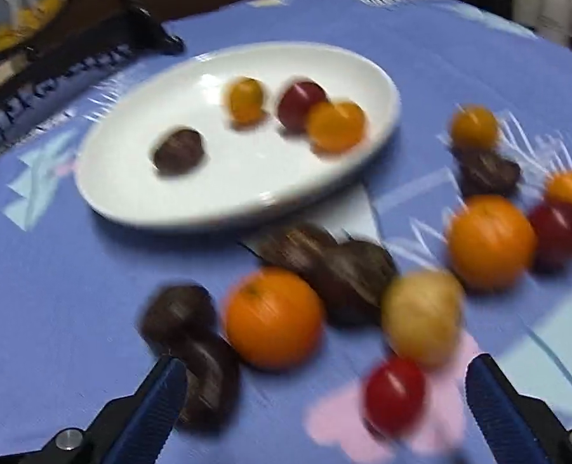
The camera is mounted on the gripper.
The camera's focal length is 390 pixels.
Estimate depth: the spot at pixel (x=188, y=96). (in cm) I'd estimate 36.6 cm.
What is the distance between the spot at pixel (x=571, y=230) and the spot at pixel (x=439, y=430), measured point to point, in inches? Roughly 4.7 in in a straight line.
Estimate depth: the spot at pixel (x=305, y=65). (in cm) The camera is 35.6 cm from the spot at pixel (x=305, y=65).
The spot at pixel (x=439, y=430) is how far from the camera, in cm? Looks like 13.9 cm.
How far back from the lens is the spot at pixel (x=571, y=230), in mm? 160 mm, roughly.
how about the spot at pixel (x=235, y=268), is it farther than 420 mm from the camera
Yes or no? no
